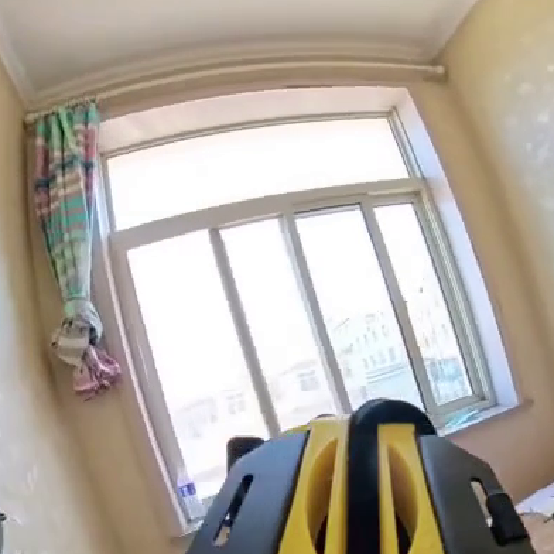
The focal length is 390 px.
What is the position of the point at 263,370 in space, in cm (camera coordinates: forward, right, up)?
(195.4, -7.2, -46.0)

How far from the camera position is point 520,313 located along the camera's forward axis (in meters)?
1.974

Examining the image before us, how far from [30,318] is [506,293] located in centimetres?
236.8

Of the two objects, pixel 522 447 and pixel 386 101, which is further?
pixel 386 101

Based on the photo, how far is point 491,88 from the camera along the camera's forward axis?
80.79 inches

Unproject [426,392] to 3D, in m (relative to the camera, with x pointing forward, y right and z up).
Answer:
(2.002, 0.819, -0.605)

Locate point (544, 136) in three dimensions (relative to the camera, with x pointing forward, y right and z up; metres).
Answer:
(1.758, 1.285, 0.836)

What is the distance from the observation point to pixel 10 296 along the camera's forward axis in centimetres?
145.9

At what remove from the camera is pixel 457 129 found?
2297 millimetres

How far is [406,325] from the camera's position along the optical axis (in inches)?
83.38

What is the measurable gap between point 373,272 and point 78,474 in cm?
179.9

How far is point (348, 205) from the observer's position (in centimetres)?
229.4

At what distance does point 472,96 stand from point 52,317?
8.255ft

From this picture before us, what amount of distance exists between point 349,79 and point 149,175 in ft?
4.012

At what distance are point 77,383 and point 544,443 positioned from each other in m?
2.390

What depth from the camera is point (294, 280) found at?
6.967ft

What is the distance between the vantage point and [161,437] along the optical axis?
1742 millimetres

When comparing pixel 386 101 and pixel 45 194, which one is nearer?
pixel 45 194

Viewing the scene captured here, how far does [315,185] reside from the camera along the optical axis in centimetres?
231.0

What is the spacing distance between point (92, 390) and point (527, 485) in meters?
2.237
